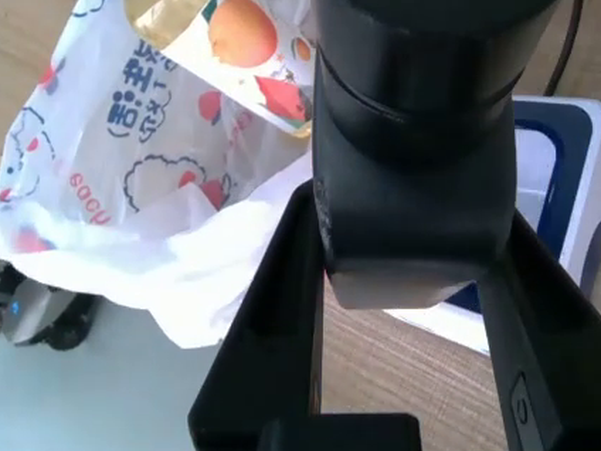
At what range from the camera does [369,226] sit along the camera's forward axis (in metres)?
0.084

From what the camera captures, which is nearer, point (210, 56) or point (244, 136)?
point (210, 56)

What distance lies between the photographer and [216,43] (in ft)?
0.903

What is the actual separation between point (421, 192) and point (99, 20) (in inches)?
13.28

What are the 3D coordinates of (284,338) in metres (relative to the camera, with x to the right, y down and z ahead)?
(-0.003, 0.020, 0.083)

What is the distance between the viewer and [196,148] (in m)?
0.431

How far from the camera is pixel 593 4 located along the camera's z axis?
0.806ft

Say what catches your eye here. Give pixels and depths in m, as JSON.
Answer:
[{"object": "bag", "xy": [115, 176], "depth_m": 0.419}, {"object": "dark bottle", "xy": [420, 91], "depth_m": 0.059}, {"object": "scanner", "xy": [569, 162], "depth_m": 0.154}]

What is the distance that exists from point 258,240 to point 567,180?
16.8cm

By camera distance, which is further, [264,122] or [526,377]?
[264,122]

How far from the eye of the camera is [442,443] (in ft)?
0.711

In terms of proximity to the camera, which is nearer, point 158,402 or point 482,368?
point 482,368

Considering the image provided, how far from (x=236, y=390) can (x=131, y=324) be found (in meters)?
1.769

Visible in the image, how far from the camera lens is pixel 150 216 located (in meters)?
0.396

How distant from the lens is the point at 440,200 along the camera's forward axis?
0.265ft

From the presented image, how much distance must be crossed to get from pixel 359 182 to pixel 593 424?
5.2 centimetres

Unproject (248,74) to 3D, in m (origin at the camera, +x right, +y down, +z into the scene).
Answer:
(-0.032, -0.096, 0.296)

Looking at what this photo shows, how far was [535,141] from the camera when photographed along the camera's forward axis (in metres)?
0.165
